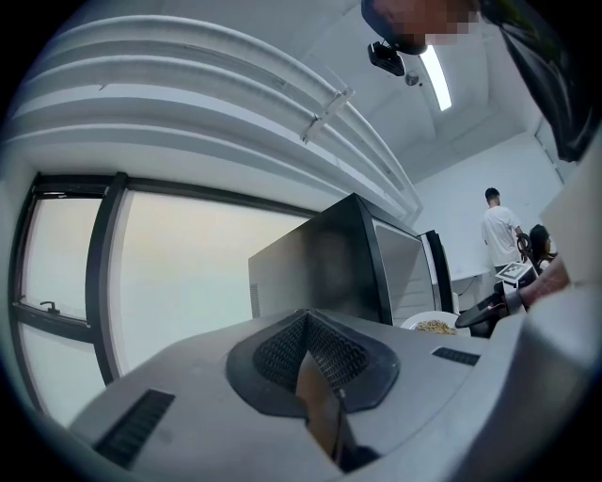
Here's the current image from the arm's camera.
[INFO] the spot at (x=275, y=221) camera distance: 111.5cm
[INFO] the spot at (x=414, y=186) distance to camera: 231.8cm
[INFO] the spot at (x=234, y=255)/the spot at (x=176, y=262) farther from lens: The spot at (x=234, y=255)
[INFO] depth order the spot at (x=269, y=200) vs the spot at (x=319, y=281) - farther: The spot at (x=269, y=200)
[INFO] camera depth of the spot at (x=323, y=189): 110.8cm
[INFO] spatial distance the spot at (x=275, y=221) to the spot at (x=414, y=186): 287.8cm
